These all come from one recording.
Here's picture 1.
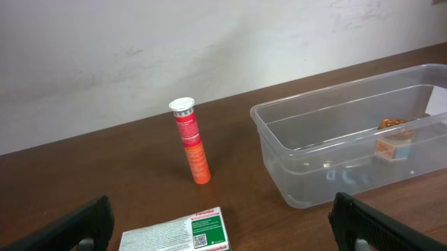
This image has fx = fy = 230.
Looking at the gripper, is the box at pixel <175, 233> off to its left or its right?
Left

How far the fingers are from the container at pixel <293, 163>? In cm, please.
16.7 cm

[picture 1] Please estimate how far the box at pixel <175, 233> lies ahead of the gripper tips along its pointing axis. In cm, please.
10.2 cm

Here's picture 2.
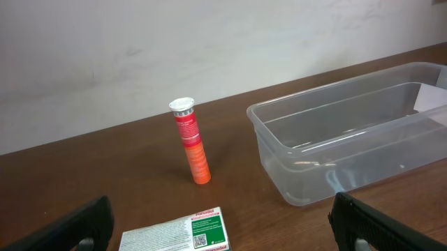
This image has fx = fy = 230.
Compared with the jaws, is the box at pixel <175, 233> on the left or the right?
Left

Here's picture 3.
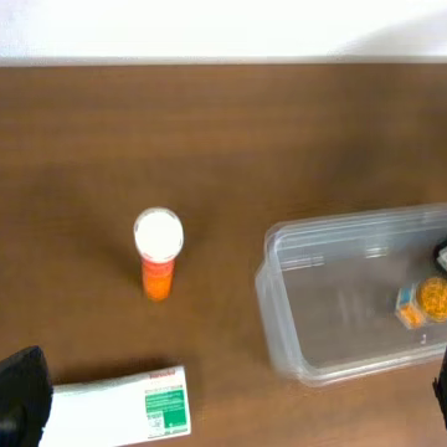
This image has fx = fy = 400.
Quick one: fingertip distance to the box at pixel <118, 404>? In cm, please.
28.7 cm

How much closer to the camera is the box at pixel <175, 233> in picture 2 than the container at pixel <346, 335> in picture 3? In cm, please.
18.0 cm

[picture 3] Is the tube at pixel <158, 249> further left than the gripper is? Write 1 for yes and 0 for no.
1

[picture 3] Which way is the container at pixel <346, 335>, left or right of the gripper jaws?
Right

